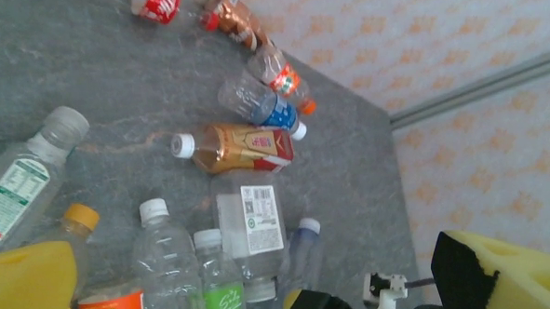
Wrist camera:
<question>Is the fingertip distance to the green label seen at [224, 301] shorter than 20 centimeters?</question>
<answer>No.</answer>
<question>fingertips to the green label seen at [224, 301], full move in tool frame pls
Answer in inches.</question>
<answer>left 1.1, down 11.0, forward 7.8</answer>
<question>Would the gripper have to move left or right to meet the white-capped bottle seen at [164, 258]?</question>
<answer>left</answer>
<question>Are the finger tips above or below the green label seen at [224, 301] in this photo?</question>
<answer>Above.</answer>
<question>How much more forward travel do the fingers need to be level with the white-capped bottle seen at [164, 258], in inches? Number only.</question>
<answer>8.0</answer>
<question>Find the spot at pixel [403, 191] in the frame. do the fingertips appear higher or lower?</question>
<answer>Lower.</answer>
